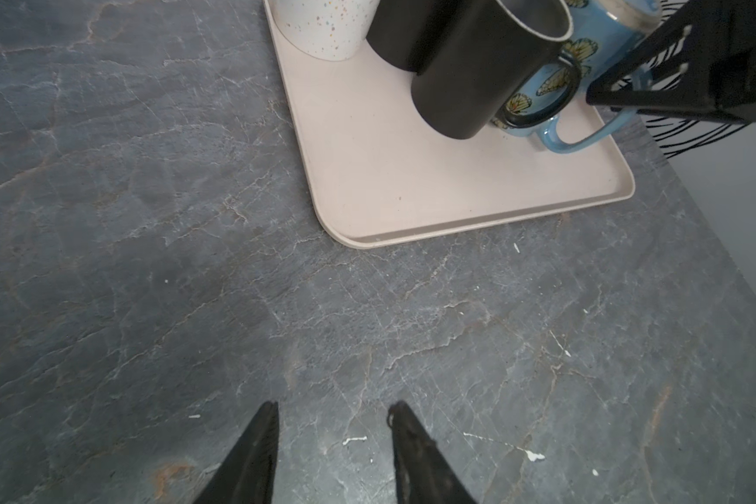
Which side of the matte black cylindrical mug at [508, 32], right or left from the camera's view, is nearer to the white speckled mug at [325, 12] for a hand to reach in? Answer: left
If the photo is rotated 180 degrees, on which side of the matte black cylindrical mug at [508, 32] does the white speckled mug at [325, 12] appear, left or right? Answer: right
